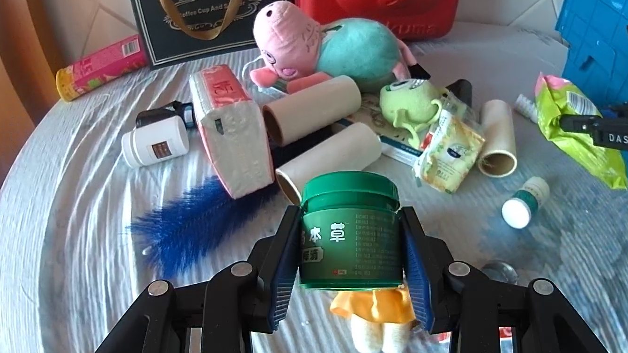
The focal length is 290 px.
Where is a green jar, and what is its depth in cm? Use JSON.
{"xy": [350, 221], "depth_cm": 9.7}
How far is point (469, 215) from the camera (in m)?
0.279
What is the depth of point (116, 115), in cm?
34.4
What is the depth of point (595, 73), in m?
0.359
